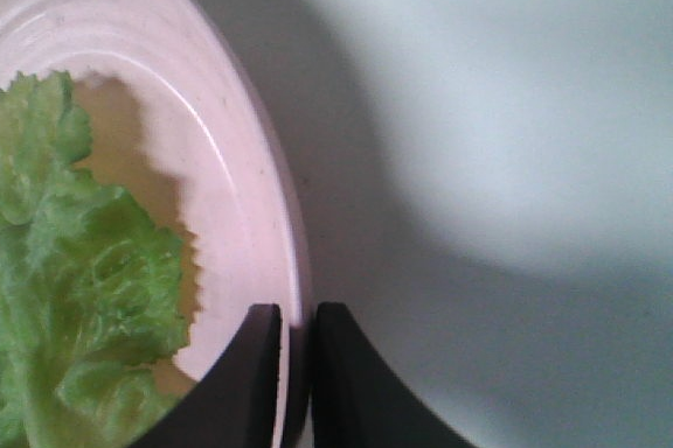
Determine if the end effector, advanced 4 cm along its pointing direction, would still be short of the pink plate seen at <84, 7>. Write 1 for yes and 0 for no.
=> 1
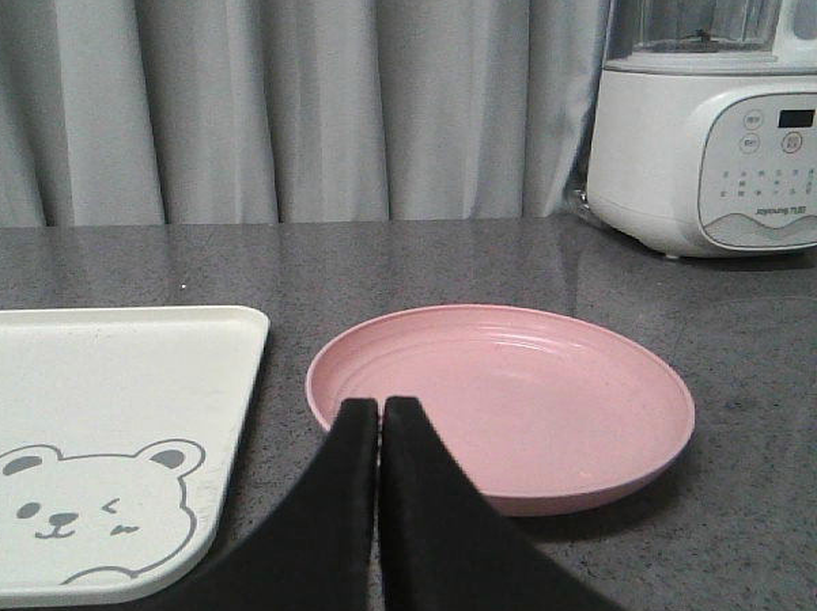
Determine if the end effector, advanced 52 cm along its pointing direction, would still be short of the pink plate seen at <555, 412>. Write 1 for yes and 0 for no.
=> 0
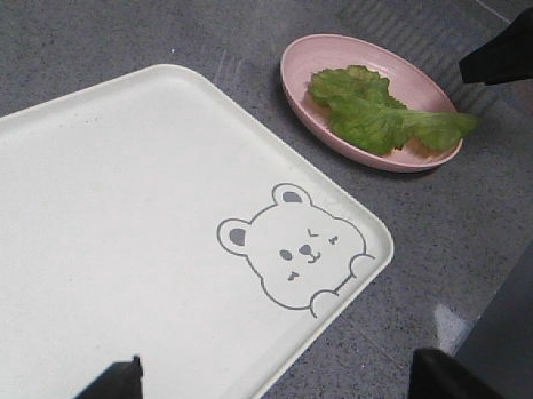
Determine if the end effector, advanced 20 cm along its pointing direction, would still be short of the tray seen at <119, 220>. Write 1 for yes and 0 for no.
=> 1
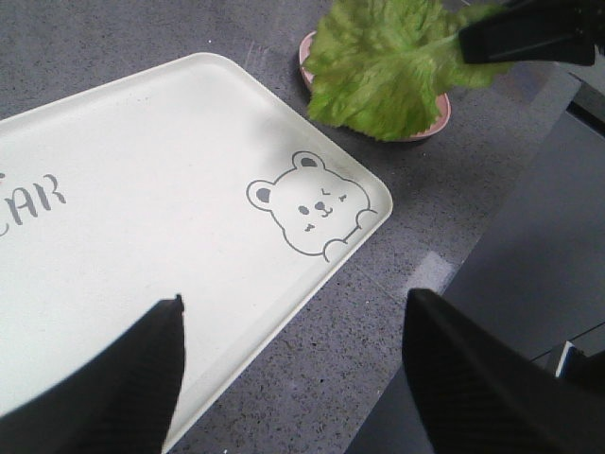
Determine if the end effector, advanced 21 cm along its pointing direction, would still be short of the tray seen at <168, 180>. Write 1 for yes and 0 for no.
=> 1
